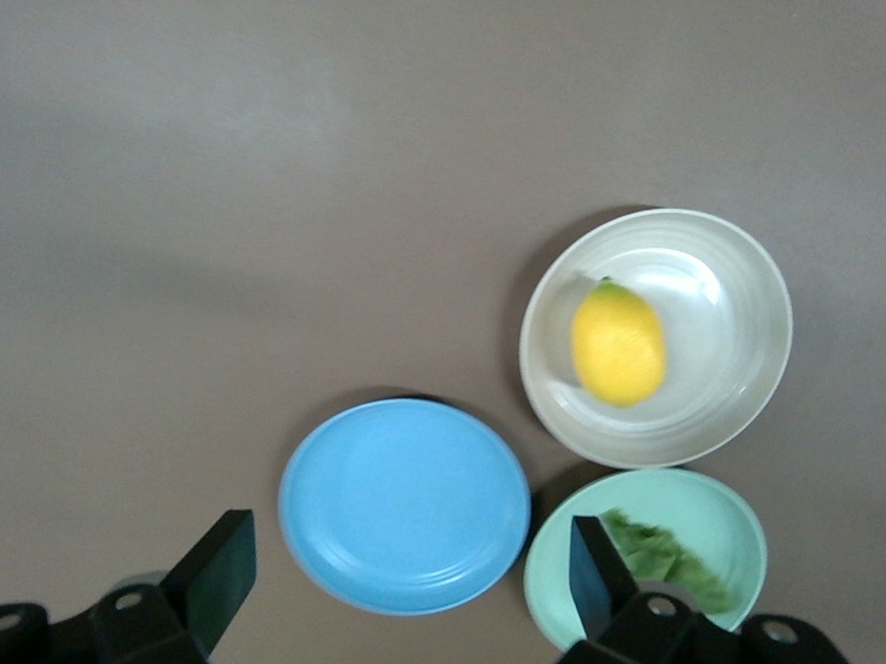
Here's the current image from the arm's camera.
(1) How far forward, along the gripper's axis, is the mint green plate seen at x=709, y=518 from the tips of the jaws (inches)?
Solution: Roughly 10.5in ahead of the tips.
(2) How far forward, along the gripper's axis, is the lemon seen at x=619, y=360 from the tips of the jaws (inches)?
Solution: Roughly 7.5in ahead of the tips.
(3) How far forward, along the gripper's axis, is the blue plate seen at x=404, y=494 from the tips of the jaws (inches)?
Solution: Roughly 10.7in ahead of the tips.
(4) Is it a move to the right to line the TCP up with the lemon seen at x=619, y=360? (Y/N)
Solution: Y.
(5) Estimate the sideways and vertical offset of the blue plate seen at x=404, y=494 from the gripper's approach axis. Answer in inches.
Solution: It's 1.0in to the left and 3.6in down in the gripper's frame.
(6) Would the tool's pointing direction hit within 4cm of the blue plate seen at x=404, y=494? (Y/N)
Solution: N.
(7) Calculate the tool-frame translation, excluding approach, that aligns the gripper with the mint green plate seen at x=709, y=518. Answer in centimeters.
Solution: Move 22.6cm to the right and 11.0cm down.
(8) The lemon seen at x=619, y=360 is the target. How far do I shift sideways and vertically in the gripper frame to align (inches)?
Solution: The in-plane displacement from the gripper axis to the lemon seen at x=619, y=360 amounts to 4.8in to the right and 1.2in up.
